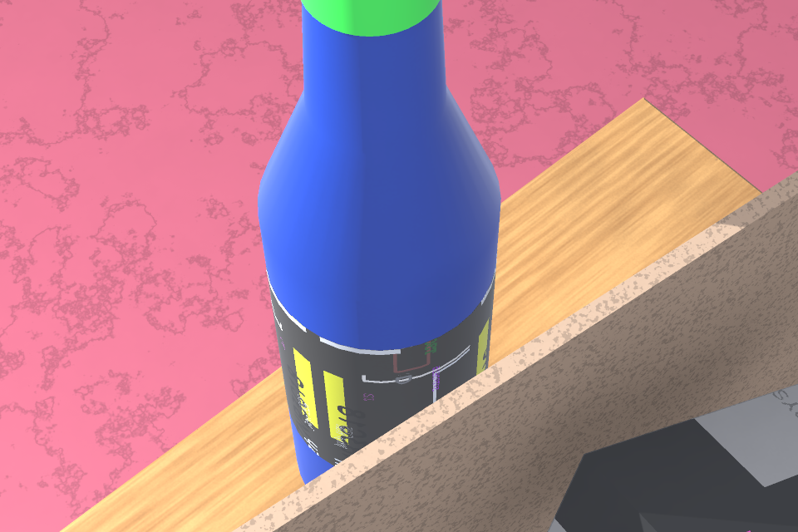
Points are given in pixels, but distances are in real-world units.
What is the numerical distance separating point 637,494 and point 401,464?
0.05 metres

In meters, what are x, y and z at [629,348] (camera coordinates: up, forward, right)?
(-0.019, 0.333, 0.052)

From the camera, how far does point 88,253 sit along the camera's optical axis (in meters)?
1.66

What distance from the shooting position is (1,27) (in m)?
1.84

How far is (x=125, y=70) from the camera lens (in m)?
1.80

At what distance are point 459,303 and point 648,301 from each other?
0.197ft

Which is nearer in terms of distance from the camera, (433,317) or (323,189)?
(323,189)

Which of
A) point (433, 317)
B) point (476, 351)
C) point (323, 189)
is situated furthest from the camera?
point (476, 351)

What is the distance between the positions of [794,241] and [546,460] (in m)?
0.08

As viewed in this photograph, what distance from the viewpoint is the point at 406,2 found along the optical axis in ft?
0.95

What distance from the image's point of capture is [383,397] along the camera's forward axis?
39.0 centimetres

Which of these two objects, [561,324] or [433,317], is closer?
[561,324]

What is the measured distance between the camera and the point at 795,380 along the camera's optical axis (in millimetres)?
440

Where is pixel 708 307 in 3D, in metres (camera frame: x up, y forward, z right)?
(-0.010, 0.345, 0.072)

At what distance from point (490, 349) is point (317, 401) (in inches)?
4.36

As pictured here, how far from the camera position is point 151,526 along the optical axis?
0.47 meters

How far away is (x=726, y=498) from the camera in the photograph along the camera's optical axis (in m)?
0.32

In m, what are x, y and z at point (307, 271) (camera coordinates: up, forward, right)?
(-0.001, 0.351, -0.022)

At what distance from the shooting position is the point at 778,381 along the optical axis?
43.0 centimetres

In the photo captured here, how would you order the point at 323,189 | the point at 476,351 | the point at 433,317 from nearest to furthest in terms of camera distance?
1. the point at 323,189
2. the point at 433,317
3. the point at 476,351

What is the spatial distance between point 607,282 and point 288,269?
188 mm

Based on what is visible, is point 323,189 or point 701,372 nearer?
point 323,189

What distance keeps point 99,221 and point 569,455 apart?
137.9cm
